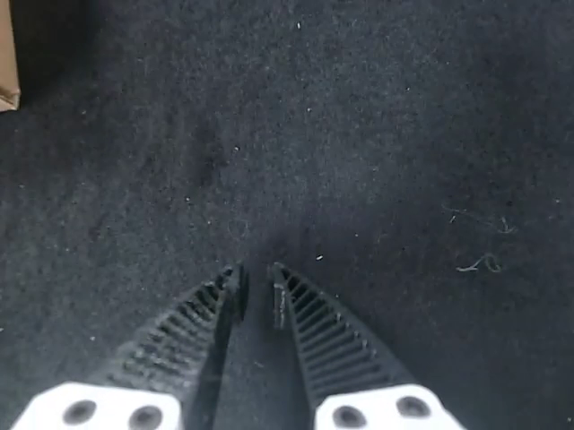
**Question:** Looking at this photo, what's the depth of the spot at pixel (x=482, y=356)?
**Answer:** 13.4 centimeters.

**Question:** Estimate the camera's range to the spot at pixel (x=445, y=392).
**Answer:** 13.3 centimeters.

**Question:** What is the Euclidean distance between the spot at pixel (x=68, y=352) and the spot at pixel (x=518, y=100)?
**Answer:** 17.8 centimeters.

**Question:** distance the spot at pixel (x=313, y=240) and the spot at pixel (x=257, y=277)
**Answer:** 2.2 centimeters.

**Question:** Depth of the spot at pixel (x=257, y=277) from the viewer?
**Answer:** 13.5 centimeters.

